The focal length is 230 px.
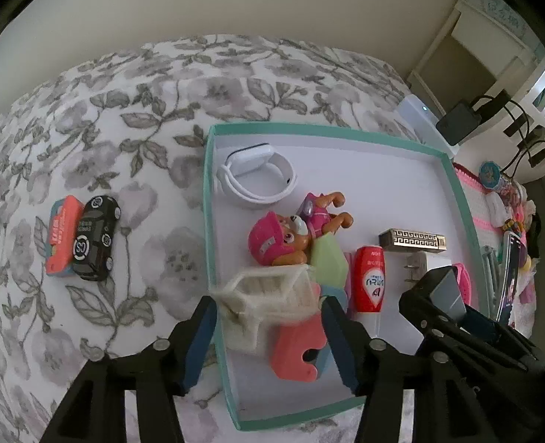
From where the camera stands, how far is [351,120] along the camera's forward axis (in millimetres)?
249

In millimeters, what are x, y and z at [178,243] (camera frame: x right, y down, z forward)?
(-73, 16, 165)

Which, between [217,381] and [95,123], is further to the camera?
[95,123]

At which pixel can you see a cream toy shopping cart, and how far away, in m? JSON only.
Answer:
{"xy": [268, 296], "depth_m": 0.100}

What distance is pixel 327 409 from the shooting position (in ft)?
0.38

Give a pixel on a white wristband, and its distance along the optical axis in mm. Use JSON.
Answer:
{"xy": [257, 177], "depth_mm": 193}

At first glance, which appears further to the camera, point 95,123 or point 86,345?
point 95,123

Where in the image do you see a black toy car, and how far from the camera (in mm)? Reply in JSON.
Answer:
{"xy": [94, 240], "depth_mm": 132}

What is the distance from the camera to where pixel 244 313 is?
0.342 feet

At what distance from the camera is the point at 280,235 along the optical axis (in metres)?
0.14

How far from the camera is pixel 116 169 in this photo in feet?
0.59

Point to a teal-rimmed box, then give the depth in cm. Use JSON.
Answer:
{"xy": [209, 210], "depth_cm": 15.6}

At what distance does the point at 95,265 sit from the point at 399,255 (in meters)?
0.26

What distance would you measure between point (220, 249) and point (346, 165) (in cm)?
14.5

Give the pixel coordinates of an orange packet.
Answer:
(61, 240)

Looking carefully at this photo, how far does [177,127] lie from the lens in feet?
0.67

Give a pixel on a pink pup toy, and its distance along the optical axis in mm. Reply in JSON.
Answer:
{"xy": [291, 233], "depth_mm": 145}

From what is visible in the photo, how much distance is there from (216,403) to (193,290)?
3.58 inches

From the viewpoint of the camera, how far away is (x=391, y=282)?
0.18 meters

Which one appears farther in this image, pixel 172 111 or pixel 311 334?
pixel 172 111

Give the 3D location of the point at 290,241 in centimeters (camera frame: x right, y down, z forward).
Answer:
(1.1, 1.3, 14.3)

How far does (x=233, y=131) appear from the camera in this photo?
7.21 inches

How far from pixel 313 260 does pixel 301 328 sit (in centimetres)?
4.5
